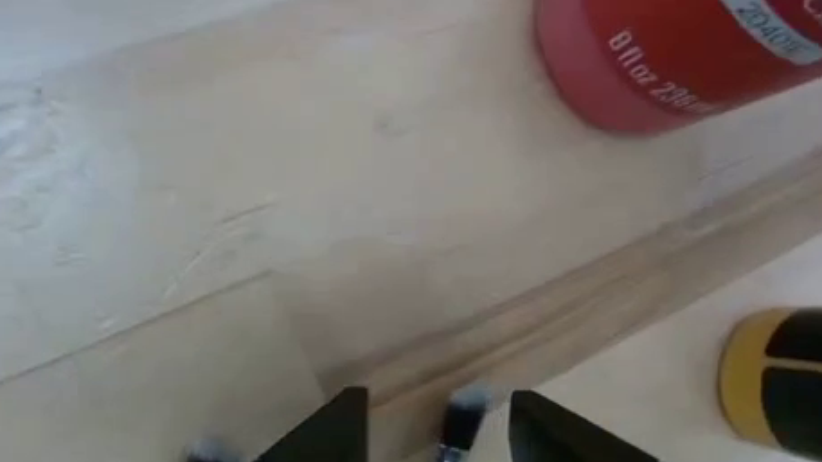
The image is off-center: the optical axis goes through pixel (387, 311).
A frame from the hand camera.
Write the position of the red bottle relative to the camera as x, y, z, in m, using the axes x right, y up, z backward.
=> (0.045, 0.041, -0.092)
